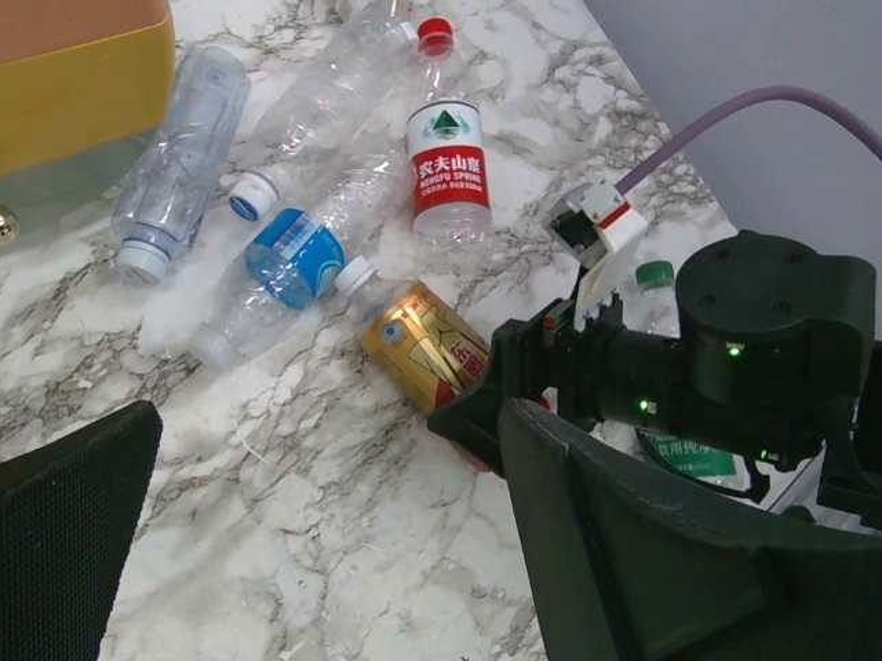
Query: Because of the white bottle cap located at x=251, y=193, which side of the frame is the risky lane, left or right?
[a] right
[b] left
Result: b
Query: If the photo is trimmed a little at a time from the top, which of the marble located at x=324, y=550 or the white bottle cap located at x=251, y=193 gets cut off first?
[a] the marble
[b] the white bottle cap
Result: b
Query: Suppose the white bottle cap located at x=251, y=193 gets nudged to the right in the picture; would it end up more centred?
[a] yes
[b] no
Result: a
